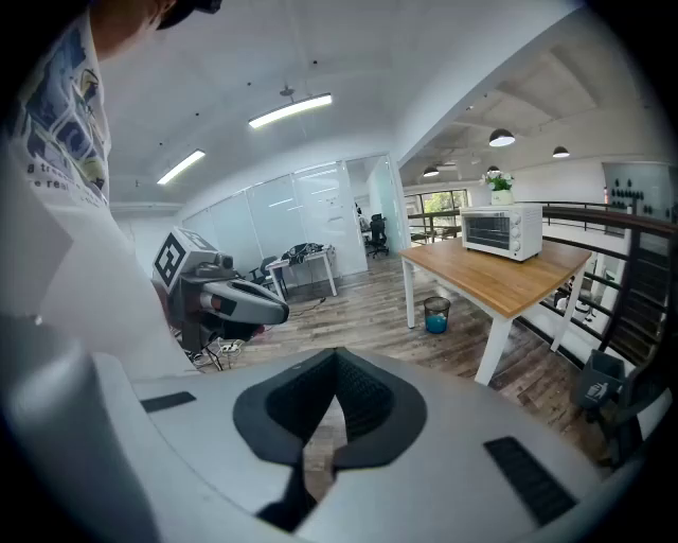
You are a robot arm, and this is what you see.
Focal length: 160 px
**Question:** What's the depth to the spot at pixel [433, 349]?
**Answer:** 118.9 centimeters

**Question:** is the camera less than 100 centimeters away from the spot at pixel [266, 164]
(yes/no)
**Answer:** no

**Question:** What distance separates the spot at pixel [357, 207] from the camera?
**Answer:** 368.9 centimeters

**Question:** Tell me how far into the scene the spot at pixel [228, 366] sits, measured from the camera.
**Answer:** 148.8 centimeters

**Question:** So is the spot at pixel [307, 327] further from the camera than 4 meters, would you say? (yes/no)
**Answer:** no

